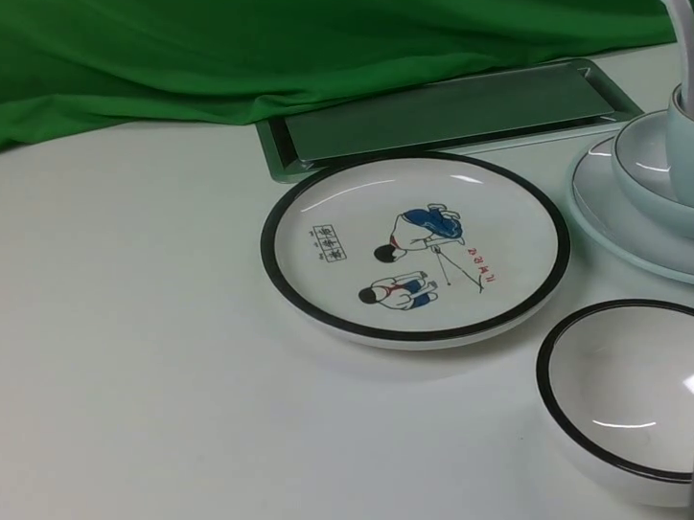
Pixel (446, 161) has a depth from the camera of 23.9 in.
Comparing pixel (427, 275) with pixel (185, 186), the nearer to the camera is pixel (427, 275).
The actual distance between pixel (315, 289) and pixel (427, 275) is close to 2.8 in.
The range from the camera to pixel (104, 363) is 20.3 in.
Pixel (315, 289) appears at a camera distance of 21.1 in.
The camera sees pixel (464, 275) at a depth of 21.2 in.
Pixel (456, 386) lies at roughly 18.9 in from the camera.
